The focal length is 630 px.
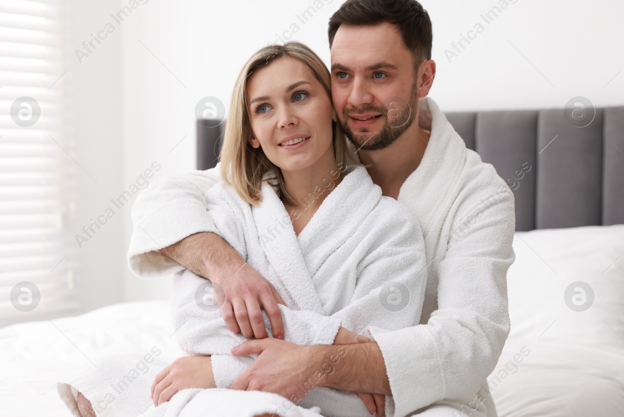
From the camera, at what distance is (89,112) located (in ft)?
12.0

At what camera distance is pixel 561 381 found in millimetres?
1619

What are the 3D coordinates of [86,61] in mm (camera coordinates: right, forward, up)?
(-1321, 3640, 858)

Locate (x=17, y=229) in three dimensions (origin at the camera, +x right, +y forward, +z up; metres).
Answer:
(-1.61, 3.39, -0.11)

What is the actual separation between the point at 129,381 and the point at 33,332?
1.15 meters

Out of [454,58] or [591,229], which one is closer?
[591,229]

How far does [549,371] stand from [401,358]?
764 mm

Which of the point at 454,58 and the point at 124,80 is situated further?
the point at 124,80

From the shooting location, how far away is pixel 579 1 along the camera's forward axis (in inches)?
85.8

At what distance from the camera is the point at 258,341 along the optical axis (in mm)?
1150

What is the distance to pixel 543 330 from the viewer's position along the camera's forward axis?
1.97 metres

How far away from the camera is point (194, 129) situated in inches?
138

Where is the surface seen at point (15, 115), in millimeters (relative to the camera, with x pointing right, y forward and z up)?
(-1585, 3323, 498)

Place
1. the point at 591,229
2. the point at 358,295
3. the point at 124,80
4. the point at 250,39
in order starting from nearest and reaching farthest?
the point at 358,295
the point at 591,229
the point at 250,39
the point at 124,80

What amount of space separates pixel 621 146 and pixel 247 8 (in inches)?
76.7

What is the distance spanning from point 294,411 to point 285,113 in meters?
0.64

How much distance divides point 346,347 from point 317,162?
479 millimetres

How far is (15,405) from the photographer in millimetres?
1515

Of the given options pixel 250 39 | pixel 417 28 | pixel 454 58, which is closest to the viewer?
pixel 417 28

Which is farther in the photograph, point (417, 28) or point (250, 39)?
point (250, 39)

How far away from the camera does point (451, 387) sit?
1.15 metres

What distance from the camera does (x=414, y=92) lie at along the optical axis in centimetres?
159

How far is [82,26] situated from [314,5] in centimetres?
151
